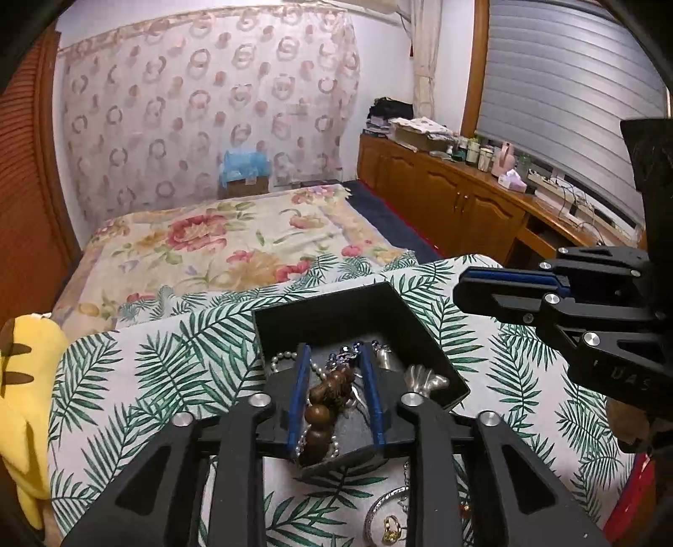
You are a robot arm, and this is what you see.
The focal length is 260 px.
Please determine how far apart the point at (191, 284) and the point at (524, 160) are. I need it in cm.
About 178.5 cm, straight-line.
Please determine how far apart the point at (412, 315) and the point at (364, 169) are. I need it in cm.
About 210.8 cm, straight-line.
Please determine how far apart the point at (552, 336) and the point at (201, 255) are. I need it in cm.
About 93.4 cm, straight-line.
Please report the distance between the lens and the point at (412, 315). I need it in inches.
Estimated at 8.3 in.
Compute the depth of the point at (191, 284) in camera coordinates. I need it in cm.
69.2 cm or so.
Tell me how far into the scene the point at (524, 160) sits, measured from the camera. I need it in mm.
Maybe 1111 mm.
